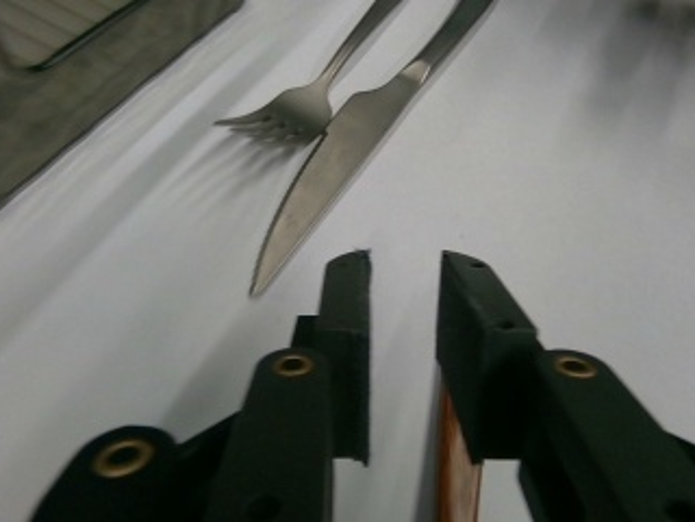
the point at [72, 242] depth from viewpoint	147 mm
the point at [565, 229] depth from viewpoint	184 mm
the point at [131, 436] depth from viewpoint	61 mm
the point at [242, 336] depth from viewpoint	142 mm
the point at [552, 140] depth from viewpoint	208 mm
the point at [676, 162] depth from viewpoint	216 mm
